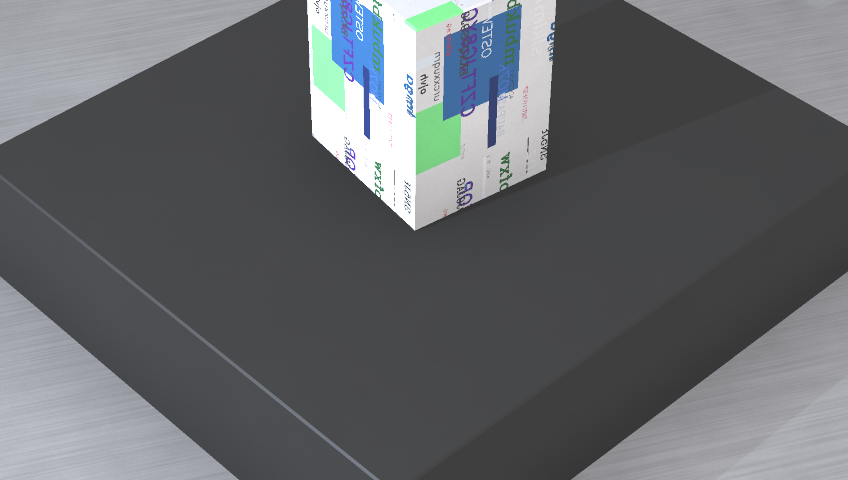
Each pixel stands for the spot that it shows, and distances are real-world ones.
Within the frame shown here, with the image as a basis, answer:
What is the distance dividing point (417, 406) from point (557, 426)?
2.20 inches

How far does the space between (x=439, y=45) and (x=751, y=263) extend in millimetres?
147

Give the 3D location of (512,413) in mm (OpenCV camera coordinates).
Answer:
(29, 57, 661)

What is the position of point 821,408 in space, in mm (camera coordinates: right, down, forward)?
(147, 62, 745)

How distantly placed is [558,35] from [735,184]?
112 millimetres

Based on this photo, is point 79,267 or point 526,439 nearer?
point 526,439

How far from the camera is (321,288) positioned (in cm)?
70.4

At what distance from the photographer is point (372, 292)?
2.304 feet

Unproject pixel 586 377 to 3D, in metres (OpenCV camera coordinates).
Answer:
(0.055, 0.047, 0.686)

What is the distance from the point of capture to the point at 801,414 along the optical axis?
742mm

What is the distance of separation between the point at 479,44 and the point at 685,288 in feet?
0.368

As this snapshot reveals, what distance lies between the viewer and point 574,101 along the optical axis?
0.785 m

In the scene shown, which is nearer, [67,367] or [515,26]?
[515,26]

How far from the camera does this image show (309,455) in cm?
66.4

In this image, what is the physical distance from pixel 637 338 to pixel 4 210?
0.803 ft

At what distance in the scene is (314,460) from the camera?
26.11 inches

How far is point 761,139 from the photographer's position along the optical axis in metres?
0.768

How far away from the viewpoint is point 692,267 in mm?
713

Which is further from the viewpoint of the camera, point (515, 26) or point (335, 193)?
point (335, 193)

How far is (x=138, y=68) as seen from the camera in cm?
90.0

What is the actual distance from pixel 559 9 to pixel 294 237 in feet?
0.579
